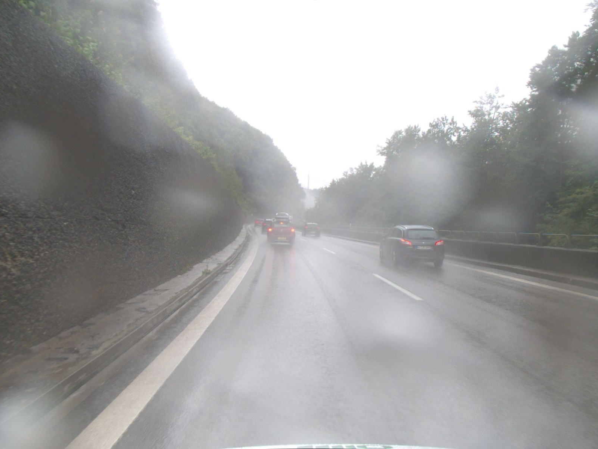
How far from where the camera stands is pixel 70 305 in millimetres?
7816

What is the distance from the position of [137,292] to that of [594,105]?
36756mm

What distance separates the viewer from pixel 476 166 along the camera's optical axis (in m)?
55.7

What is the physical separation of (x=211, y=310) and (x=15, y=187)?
442cm

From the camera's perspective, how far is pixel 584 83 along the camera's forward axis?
126 feet

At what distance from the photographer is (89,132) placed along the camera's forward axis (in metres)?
10.6

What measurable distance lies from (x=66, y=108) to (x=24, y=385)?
17.6 ft

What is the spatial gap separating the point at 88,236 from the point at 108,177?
2.15 m

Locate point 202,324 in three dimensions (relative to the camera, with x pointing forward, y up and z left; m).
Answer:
(9.07, -1.43, 1.44)

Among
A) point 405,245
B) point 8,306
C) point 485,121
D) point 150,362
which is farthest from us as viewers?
point 485,121

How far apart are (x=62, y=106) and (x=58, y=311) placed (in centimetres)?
360

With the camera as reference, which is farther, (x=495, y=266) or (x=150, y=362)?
(x=495, y=266)

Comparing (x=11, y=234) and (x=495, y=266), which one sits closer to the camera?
(x=11, y=234)

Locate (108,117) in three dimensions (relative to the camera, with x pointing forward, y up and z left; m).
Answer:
(12.10, 2.03, 3.79)

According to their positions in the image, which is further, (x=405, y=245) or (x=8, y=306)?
(x=405, y=245)

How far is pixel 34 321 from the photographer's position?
6555 mm

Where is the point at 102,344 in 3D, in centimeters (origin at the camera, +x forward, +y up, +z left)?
(694, -130, 224)

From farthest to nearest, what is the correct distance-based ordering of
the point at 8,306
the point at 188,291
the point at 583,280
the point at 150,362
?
the point at 583,280, the point at 188,291, the point at 150,362, the point at 8,306

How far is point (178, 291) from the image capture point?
1232 cm

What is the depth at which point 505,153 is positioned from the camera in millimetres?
54852

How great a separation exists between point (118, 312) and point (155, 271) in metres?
3.79

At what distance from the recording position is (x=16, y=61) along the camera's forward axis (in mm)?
7886

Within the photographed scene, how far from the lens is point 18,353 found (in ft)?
19.8
